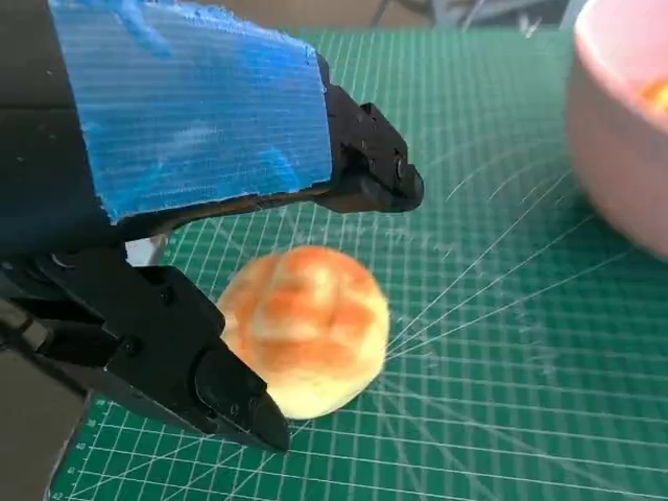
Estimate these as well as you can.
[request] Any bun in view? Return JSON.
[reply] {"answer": true}
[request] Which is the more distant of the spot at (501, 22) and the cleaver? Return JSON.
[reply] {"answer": null}
